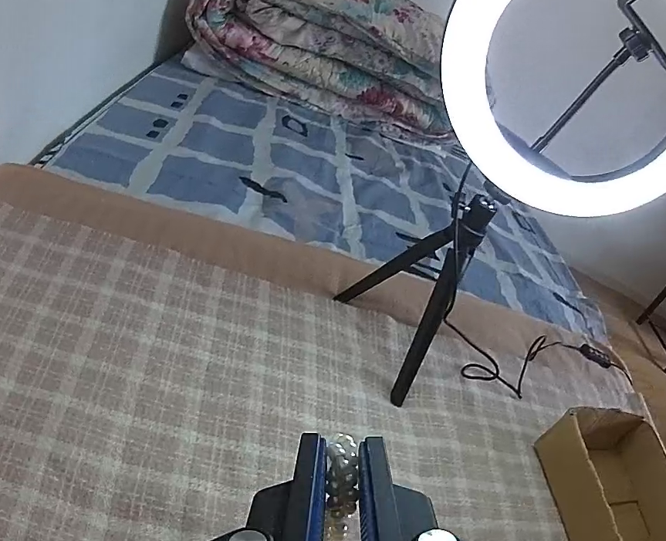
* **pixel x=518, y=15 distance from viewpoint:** 48.0 inches
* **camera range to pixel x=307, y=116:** 40.2 inches
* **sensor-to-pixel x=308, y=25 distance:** 37.9 inches
